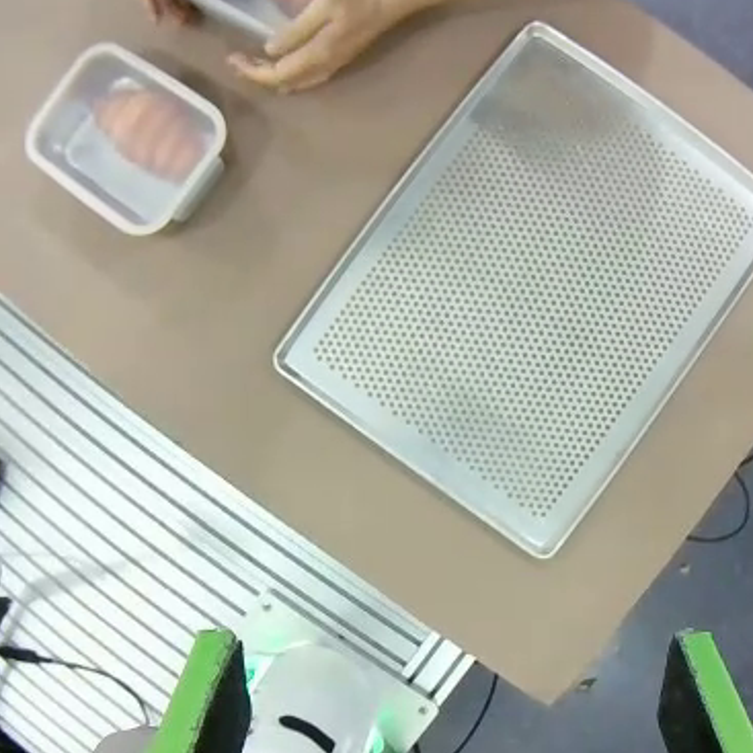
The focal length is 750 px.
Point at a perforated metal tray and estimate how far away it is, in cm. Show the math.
Position in the image: (534, 280)
Edges: (396, 185), (675, 387)
Apparent size = sqrt((675 - 396)^2 + (387 - 185)^2) = 344 px
Real size ≈ 30.9 cm
Depth = focal length * real size / apparent size = 750 * 30.9 / 344 = 67.4 cm
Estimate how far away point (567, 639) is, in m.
0.674
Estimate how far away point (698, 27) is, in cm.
148.4
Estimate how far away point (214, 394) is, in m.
0.658
